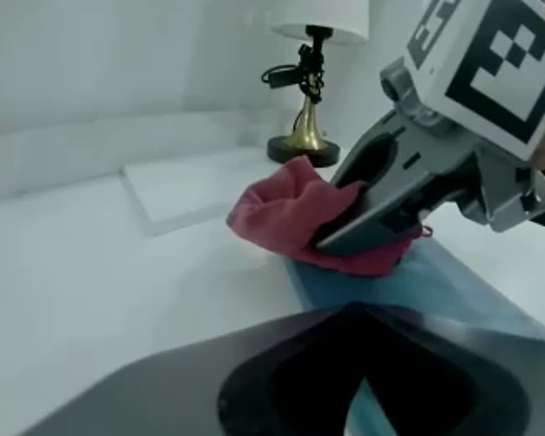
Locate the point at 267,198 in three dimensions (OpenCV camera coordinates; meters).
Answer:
(-0.004, -0.013, 0.180)

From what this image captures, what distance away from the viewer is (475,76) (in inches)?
2.46

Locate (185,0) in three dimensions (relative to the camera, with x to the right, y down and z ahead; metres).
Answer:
(-0.170, -0.339, 0.337)

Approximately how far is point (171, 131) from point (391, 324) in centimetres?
42.7

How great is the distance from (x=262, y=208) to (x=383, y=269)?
0.099m

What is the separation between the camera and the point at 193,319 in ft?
0.575

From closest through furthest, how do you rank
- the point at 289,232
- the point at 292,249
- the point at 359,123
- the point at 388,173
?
the point at 388,173 → the point at 289,232 → the point at 292,249 → the point at 359,123

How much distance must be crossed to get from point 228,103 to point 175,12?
188 millimetres

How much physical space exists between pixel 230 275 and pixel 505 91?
0.215 m

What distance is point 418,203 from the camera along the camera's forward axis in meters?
0.125

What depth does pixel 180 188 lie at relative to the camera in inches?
12.59

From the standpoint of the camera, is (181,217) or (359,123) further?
(359,123)

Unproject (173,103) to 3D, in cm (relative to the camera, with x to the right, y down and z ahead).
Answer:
(-18.0, -18.9, 42.0)

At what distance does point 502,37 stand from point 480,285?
0.649 ft

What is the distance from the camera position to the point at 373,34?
0.377 metres

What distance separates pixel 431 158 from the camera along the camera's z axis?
0.335ft

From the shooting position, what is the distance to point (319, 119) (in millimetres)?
557

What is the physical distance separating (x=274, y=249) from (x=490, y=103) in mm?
151

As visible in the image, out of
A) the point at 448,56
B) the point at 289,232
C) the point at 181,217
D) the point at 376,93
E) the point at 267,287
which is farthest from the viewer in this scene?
the point at 376,93

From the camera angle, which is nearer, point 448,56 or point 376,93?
point 448,56

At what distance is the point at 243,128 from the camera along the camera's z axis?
48.5cm

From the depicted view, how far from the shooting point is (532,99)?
0.058 m

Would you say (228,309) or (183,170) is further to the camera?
(183,170)
